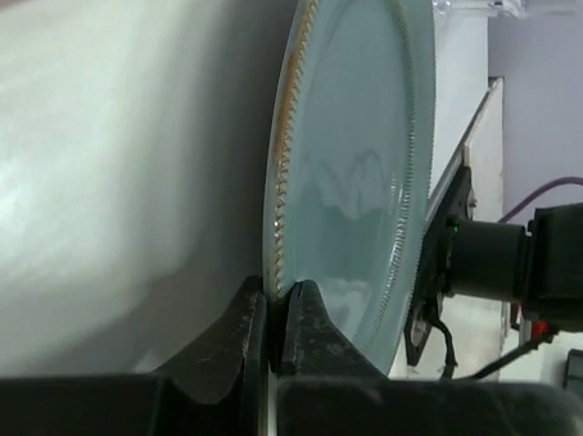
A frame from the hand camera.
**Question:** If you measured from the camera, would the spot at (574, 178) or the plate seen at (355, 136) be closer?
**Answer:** The plate seen at (355, 136)

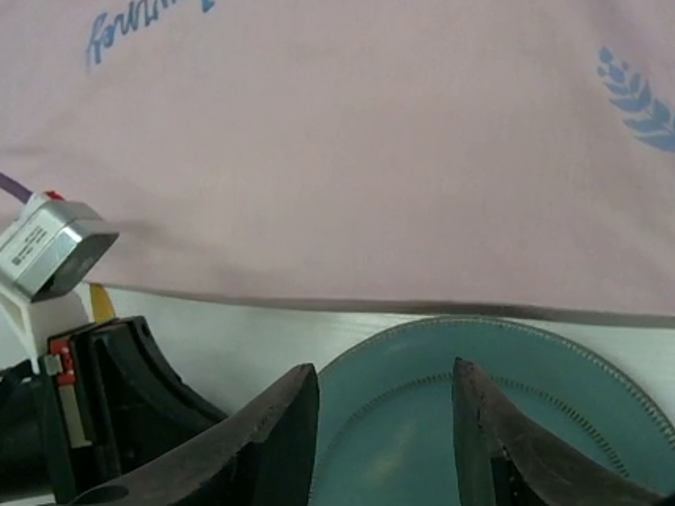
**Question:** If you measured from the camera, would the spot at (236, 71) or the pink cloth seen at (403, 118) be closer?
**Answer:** The pink cloth seen at (403, 118)

